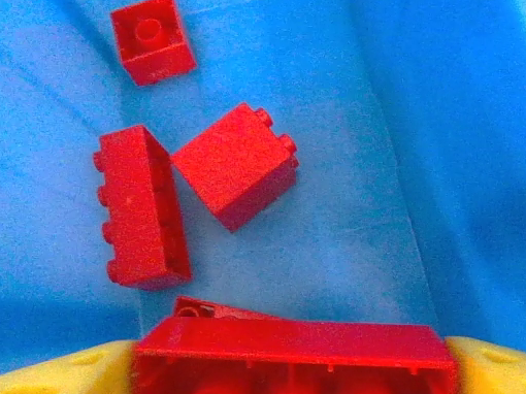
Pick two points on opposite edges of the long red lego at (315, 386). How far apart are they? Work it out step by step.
Actual size ≈ 6.3 cm
Edges: (135, 386), (454, 386)
Apparent size = 454 - 135 = 319 px
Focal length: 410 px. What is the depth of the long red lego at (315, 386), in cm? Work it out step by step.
Depth = focal length · actual size / apparent size = 410 · 6.3 / 319 = 8.1 cm
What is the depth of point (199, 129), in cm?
20.1
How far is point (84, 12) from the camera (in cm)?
19.7
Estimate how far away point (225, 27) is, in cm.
21.6
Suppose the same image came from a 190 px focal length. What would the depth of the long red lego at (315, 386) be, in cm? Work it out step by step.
Depth = focal length · actual size / apparent size = 190 · 6.3 / 319 = 3.8 cm
